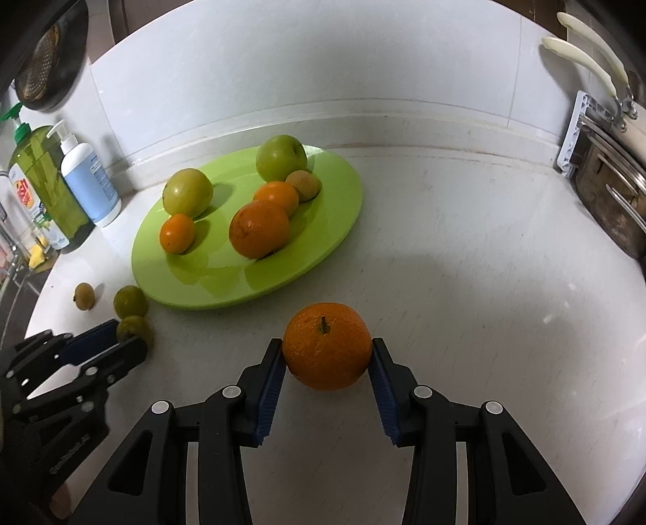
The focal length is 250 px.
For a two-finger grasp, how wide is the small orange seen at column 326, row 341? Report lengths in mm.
That'd be about 40 mm.
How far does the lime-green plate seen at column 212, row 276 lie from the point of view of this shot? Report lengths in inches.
Approximately 6.5 in.
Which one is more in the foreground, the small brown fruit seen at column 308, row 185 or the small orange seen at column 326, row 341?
That's the small orange.
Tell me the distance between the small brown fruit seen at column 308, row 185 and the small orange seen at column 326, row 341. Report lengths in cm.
Straight line: 14.3 cm.
